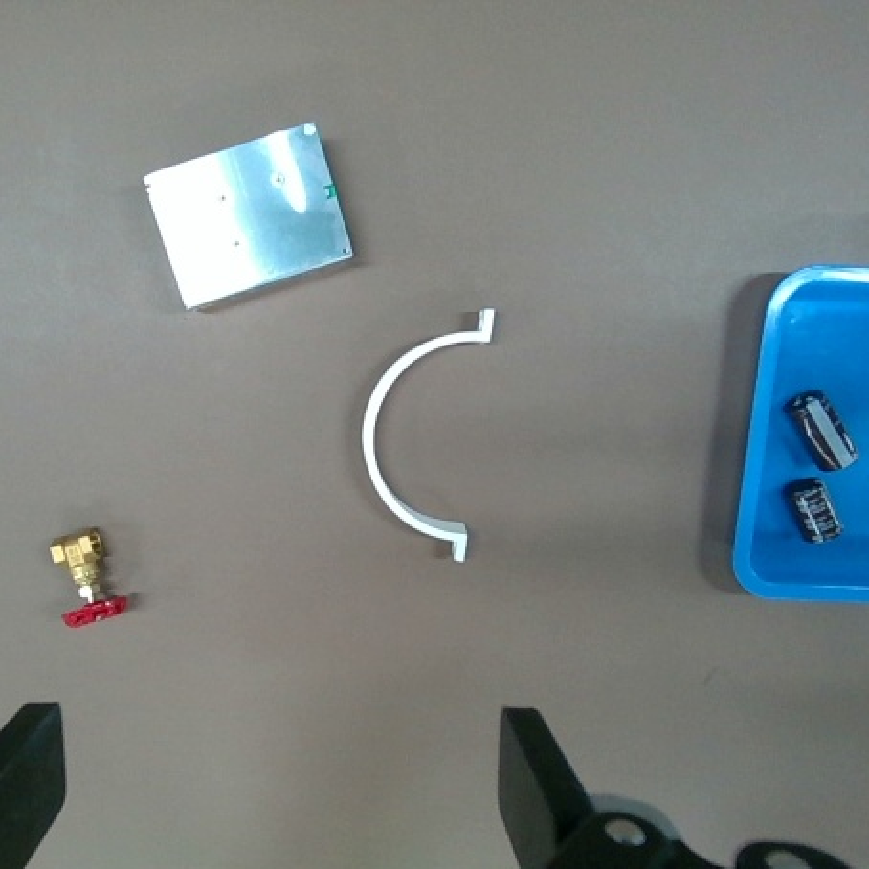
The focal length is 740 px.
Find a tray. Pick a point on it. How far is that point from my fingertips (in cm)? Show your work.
Where the fingertips would meet: pixel (281, 748), depth ≈ 16.4 cm
Tray: pixel (858, 567), depth ≈ 61.5 cm
Forward = object depth - fingertip depth = 61.5 - 16.4 = 45.1 cm
Right of the fingertips ≈ 45.4 cm
Down from the fingertips ≈ 2.1 cm
Straight-line distance = sqrt(forward^2 + right^2 + down^2) = sqrt(45.1^2 + 45.4^2 + 2.1^2) = 64.0 cm
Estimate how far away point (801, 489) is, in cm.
59.1
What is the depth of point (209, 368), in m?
0.59
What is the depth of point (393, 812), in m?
0.66
